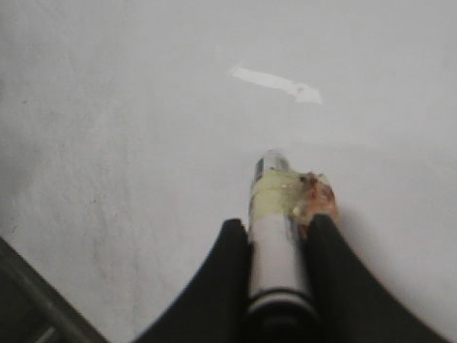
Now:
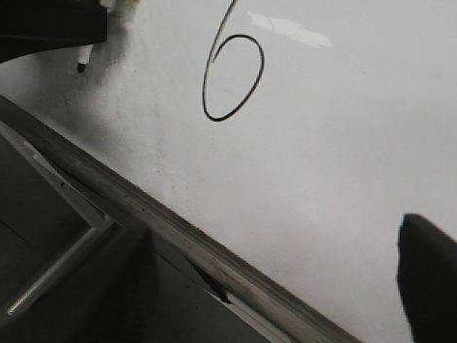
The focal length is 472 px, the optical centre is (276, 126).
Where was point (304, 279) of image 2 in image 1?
out of view
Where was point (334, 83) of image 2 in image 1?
hidden
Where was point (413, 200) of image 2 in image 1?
out of view
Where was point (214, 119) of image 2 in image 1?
hidden
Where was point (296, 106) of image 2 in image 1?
hidden
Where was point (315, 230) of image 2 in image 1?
out of view
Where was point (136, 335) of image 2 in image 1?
on the gripper
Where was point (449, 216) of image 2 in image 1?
out of view
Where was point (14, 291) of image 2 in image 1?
out of view
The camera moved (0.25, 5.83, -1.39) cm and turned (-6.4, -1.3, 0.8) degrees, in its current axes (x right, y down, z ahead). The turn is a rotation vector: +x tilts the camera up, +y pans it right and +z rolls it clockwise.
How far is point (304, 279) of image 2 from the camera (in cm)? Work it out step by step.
Same point in image 1: out of view, so can't triangulate
Depth ≈ 24.3 cm
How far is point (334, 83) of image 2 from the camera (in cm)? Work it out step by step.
Same point in image 1: hidden, so can't triangulate
Depth ≈ 22.1 cm
